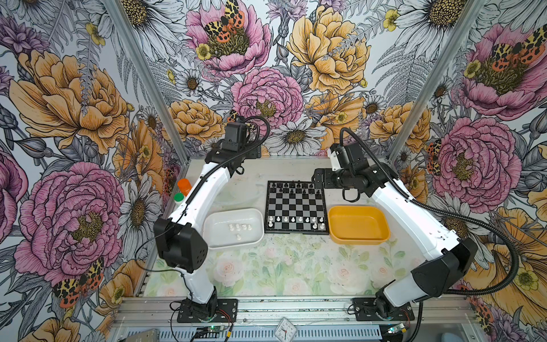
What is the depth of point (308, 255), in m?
0.882
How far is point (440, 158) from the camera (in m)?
0.909
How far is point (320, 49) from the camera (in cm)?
86.3
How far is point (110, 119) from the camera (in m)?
0.727
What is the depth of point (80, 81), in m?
0.619
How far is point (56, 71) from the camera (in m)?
0.554
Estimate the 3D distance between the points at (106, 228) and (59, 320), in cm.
25.1
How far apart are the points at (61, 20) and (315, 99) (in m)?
0.870
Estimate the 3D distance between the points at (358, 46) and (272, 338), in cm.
110.4
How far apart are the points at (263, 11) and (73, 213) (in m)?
0.875
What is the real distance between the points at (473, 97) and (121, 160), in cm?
126.8
